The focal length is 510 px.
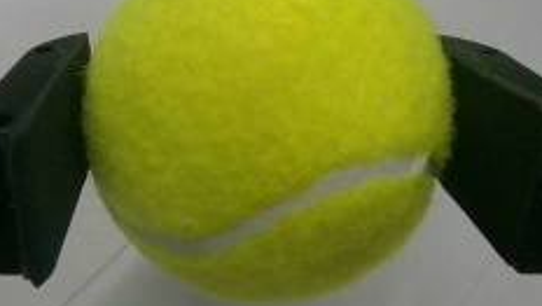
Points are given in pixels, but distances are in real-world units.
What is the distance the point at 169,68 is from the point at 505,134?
58 millimetres

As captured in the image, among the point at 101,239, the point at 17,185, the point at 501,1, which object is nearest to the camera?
the point at 17,185

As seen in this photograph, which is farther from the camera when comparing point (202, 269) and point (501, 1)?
point (501, 1)

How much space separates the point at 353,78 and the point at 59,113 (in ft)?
0.165

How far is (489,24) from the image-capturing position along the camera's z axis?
222 millimetres

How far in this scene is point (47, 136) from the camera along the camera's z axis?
0.081 metres

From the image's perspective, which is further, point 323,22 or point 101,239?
point 101,239

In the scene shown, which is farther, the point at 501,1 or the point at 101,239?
the point at 501,1

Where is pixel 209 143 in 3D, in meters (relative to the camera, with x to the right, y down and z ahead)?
(-0.010, -0.002, 0.077)

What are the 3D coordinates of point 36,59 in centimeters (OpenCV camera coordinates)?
(-4.5, -1.8, 9.2)

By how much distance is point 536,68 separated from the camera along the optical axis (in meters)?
0.217

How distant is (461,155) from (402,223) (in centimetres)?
2.3

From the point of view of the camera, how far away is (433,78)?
0.290ft

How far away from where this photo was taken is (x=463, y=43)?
0.108m

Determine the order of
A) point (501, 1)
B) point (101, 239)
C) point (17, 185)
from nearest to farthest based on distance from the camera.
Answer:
point (17, 185), point (101, 239), point (501, 1)

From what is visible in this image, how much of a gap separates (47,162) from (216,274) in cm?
3.4

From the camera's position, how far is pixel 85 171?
0.330ft

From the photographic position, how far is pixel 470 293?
17.7cm

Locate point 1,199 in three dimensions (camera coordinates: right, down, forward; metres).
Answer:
(-0.041, 0.007, 0.075)

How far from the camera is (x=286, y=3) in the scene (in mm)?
78

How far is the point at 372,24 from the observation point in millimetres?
82

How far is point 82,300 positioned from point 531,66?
7.65 inches
